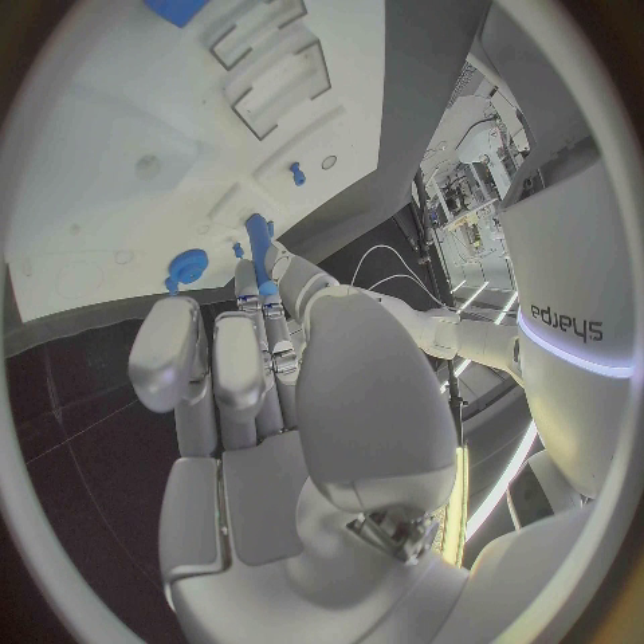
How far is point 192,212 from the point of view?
15.9 centimetres

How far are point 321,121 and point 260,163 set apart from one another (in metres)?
0.071

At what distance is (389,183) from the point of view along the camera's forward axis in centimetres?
35.5

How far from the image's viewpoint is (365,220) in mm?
534

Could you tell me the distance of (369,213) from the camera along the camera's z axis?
49.5 cm

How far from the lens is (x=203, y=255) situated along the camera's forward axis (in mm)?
229

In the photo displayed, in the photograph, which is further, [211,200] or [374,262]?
[374,262]

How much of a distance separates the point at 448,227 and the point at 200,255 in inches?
131.39

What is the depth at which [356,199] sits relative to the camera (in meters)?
0.359

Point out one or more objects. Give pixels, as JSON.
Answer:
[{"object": "peg", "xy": [258, 252]}, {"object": "white plate", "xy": [121, 161]}]

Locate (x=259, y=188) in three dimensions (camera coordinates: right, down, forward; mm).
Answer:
(-67, -128, 188)

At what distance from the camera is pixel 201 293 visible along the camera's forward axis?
1.193 feet

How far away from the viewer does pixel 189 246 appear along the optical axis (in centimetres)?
20.3

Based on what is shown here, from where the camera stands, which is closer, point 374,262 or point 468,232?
point 374,262

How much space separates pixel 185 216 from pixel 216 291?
27.5 cm

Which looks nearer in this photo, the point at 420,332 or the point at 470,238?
the point at 420,332

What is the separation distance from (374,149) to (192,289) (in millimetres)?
384

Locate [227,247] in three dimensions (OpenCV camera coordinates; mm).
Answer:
(-146, -98, 268)
